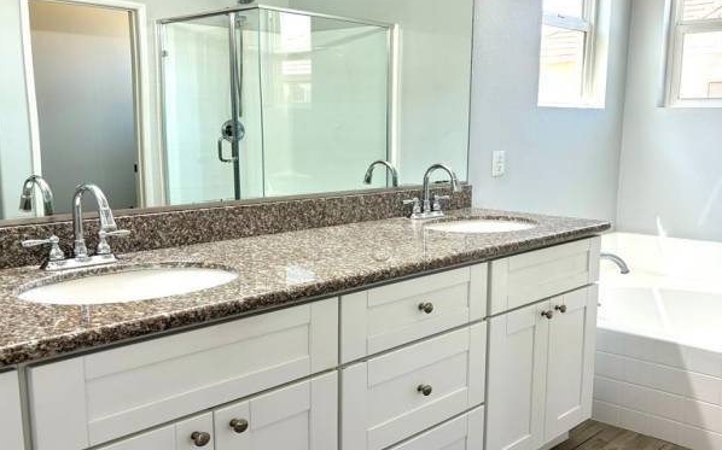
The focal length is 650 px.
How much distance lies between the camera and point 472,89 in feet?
8.42

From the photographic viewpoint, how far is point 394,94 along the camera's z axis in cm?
240

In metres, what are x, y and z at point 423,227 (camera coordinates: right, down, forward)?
(0.21, 0.01, 2.13)

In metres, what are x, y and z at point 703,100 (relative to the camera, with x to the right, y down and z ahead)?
(1.79, -0.65, 3.25)

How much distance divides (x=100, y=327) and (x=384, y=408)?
0.75 m

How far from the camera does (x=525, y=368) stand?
1985 mm

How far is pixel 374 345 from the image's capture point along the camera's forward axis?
153cm

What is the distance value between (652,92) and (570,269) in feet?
5.73

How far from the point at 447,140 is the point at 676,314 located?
5.18ft

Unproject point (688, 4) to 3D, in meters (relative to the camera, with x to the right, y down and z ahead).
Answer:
(1.72, -1.16, 3.25)

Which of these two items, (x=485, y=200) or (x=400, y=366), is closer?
(x=400, y=366)

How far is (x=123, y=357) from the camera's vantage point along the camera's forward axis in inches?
44.4

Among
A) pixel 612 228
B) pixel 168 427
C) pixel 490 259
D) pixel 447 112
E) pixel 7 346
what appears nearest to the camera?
pixel 7 346

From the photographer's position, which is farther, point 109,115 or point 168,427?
point 109,115

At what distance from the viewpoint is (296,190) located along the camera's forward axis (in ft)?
6.86

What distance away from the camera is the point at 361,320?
1.49 meters

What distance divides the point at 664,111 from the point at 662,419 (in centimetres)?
169

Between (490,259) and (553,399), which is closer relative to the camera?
(490,259)

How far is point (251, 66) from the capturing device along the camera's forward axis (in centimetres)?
198

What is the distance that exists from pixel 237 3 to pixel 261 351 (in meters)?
1.05

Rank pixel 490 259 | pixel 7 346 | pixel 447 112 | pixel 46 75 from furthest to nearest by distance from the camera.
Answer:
pixel 447 112
pixel 490 259
pixel 46 75
pixel 7 346

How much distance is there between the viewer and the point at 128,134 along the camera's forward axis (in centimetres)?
168

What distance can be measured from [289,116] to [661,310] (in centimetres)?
217
